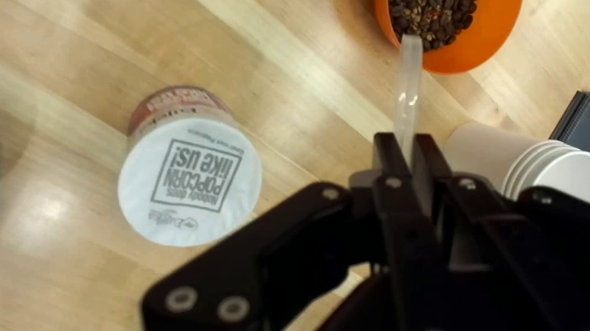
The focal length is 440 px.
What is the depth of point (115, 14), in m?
0.287
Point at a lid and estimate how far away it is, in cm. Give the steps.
Position in the image: (190, 173)
Endpoints: (118, 181), (261, 181)
Span in pixels = 261 − 118 = 143 px
True span ≈ 7.5 cm
Depth = focal length × true span ÷ span in pixels = 440 × 7.5 ÷ 143 = 23.1 cm
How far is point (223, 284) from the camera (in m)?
0.086
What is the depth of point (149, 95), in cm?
30.6
